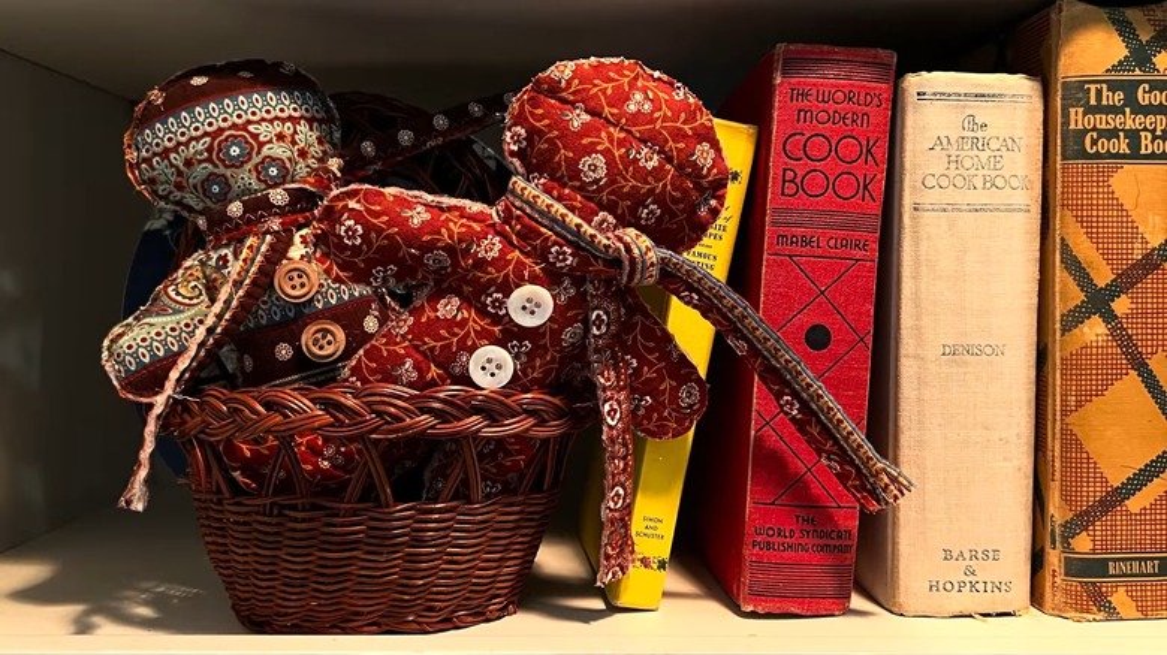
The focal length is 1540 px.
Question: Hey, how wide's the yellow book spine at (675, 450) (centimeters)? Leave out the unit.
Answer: 1.9

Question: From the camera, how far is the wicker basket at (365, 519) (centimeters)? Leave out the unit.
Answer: 54.1

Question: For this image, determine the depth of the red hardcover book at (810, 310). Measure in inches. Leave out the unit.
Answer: 23.0

